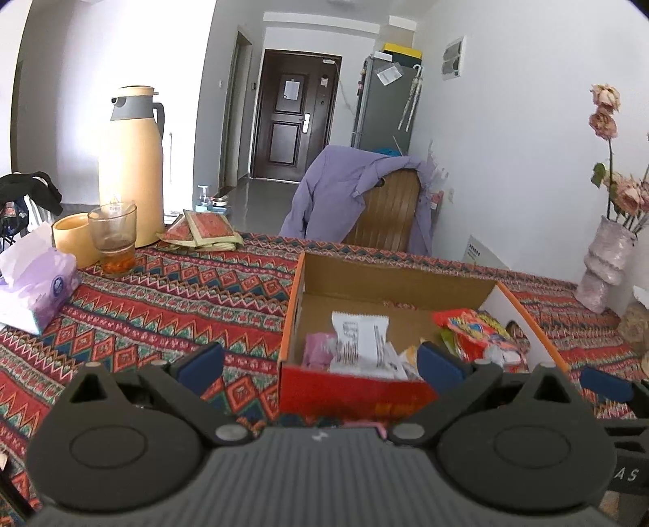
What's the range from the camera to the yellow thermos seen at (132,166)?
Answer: It's about 17.6 inches away.
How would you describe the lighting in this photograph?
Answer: Bright and evenly lit
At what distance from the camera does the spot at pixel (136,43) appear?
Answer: The depth is 71.2 inches.
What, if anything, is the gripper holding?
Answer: The gripper does not appear to be holding anything.
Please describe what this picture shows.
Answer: The picture shows a table with a red patterned cloth holding an open box of small packages, a flask, a glass and a vase of flowers, with a draped chair and a dark door in the background.
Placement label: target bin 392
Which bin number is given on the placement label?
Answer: The placement label gives bin number 392.
